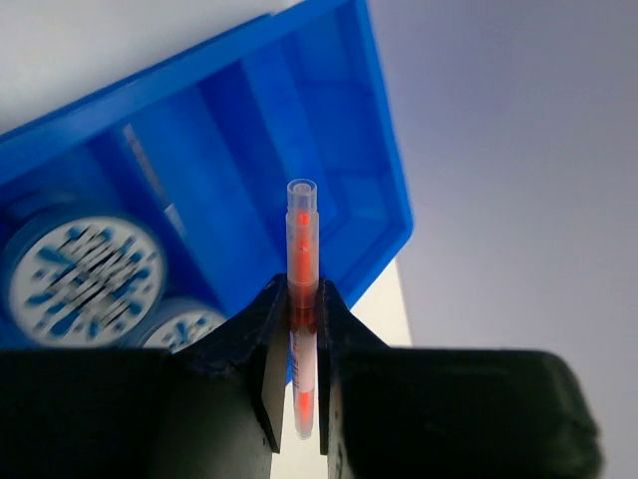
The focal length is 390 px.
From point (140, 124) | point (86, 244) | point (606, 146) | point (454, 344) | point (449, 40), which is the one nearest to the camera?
point (86, 244)

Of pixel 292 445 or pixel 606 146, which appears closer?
pixel 606 146

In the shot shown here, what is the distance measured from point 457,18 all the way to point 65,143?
11.32 inches

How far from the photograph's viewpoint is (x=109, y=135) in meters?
0.19

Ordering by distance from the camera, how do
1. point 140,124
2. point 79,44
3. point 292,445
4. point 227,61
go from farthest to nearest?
point 292,445 > point 140,124 > point 79,44 > point 227,61

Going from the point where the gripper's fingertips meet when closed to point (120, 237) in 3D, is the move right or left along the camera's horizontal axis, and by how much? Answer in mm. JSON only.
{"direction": "left", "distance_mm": 82}

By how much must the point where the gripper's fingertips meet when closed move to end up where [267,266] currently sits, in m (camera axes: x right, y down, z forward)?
(-0.038, 0.004, 0.186)

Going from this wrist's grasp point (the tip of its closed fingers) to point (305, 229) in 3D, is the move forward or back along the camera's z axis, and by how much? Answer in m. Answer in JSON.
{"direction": "back", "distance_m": 0.035}

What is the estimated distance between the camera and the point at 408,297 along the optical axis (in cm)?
52.3

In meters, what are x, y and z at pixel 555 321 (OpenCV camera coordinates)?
(0.241, 0.080, 0.396)

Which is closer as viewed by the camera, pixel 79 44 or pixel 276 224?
pixel 79 44

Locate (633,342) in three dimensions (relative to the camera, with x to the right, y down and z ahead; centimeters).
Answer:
(28.7, 9.1, 35.3)

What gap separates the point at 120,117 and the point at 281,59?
178 millimetres

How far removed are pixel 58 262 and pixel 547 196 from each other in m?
0.35

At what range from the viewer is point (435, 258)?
1.491 ft

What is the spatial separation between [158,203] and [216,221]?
0.293 feet

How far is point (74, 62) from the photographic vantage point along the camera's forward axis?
0.21 m

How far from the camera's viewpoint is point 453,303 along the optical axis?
1.563 feet

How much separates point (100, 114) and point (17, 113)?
0.273 ft

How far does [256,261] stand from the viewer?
0.33 m

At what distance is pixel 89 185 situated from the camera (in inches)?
8.73

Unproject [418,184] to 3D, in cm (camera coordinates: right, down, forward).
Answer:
(10.4, -6.2, 41.0)

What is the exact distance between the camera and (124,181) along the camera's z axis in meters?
0.21

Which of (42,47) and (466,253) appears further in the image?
(466,253)

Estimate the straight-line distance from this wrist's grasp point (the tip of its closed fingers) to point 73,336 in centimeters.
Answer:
10.4

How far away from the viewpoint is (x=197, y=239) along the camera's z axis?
0.28 meters

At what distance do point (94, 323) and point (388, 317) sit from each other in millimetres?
394
